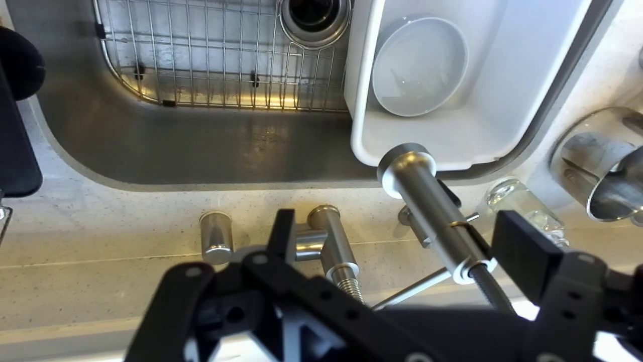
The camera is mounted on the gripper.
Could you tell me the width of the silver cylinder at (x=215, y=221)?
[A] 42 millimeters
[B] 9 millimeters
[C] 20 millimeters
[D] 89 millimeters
A
